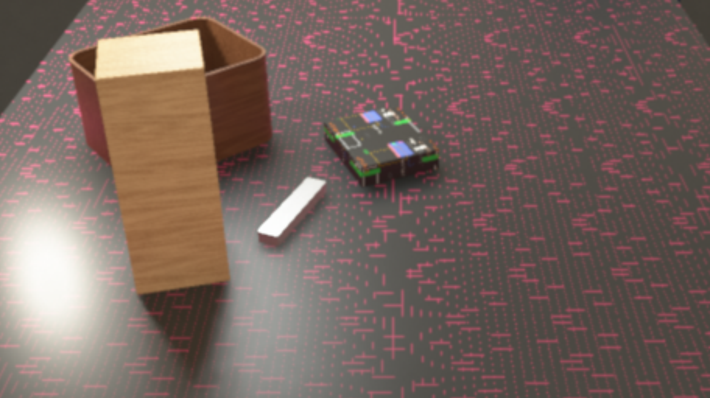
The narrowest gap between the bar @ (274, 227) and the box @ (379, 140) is 38 millimeters.
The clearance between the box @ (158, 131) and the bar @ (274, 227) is 33 millimeters.
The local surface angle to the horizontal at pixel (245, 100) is 90°.
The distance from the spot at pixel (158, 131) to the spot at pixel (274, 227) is 190 millimeters.
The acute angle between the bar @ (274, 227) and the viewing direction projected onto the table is 26°.
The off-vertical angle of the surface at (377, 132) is 90°.
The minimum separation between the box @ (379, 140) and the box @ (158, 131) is 160 millimeters.
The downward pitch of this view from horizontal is 33°.
